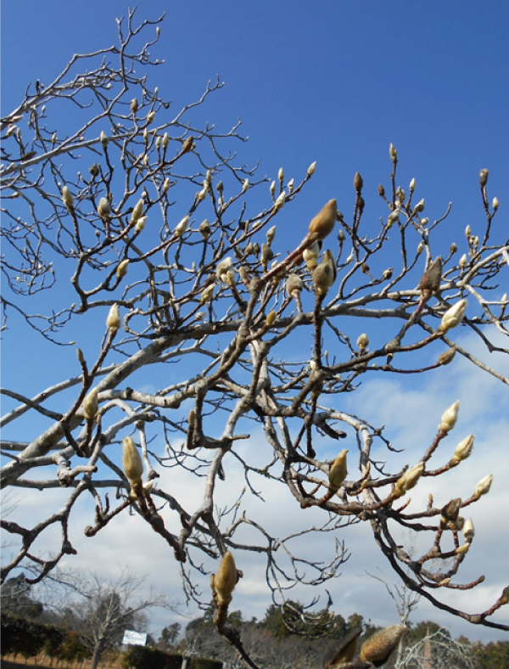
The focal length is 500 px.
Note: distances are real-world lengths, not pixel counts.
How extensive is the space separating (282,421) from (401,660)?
607 inches

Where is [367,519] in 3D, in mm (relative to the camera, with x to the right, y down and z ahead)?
(378, 615, 1681)

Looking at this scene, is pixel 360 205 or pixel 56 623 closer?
pixel 360 205

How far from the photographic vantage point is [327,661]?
707mm

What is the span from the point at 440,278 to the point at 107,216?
1.68 m

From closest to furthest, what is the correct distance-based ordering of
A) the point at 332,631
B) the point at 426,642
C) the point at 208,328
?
the point at 208,328 → the point at 332,631 → the point at 426,642

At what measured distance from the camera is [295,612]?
3.86 m

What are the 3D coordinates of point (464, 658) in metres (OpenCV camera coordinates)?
(6.06, 9.34, 14.54)

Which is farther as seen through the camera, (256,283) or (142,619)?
(142,619)

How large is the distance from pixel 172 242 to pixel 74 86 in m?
4.03

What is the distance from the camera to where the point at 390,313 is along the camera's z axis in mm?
3193

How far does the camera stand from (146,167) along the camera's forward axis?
4.21m

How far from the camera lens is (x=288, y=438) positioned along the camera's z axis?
199 centimetres

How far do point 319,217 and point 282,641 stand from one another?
3605cm

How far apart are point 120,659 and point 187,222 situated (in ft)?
121

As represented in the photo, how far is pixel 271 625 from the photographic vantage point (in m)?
38.3

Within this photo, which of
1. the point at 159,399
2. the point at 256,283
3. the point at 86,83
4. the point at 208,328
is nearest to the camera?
the point at 256,283

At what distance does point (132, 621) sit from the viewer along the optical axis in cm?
2950

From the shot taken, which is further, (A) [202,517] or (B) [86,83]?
(B) [86,83]

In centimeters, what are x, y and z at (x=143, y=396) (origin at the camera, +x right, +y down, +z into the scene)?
(-56, 31, 254)

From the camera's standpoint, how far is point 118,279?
2.21m

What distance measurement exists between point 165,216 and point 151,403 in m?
1.62

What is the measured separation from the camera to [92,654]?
87.9 feet
